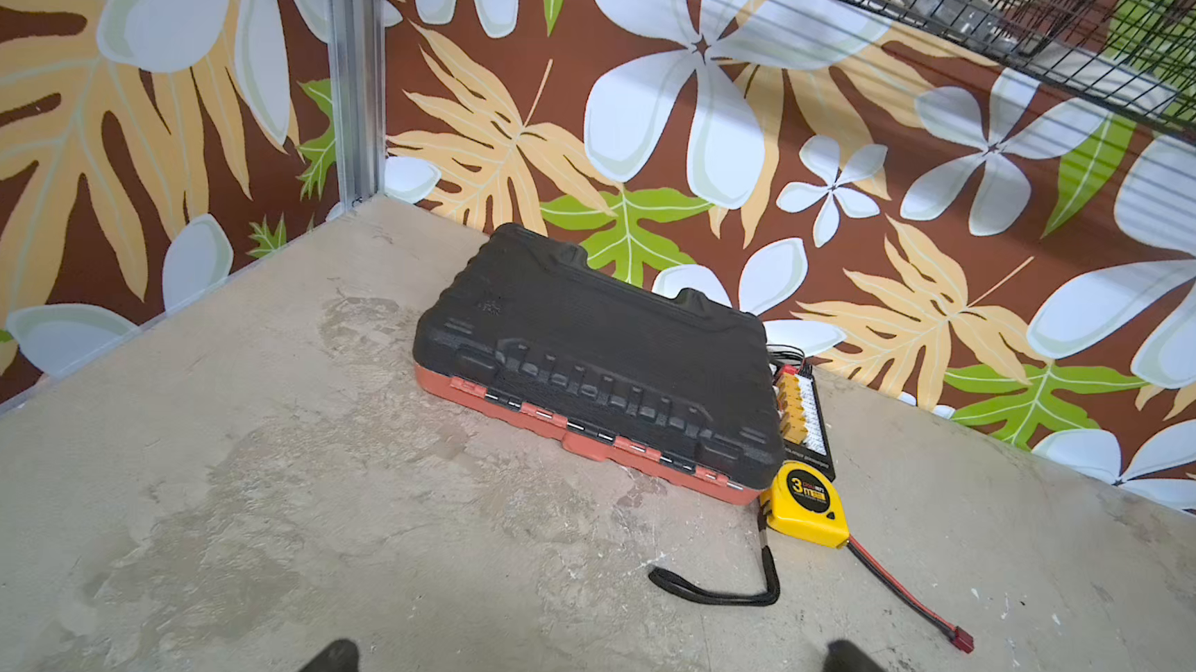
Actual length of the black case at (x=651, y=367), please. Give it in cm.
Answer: It comes to about 25.7 centimetres.
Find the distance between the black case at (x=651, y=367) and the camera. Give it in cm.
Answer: Roughly 34.2 centimetres.
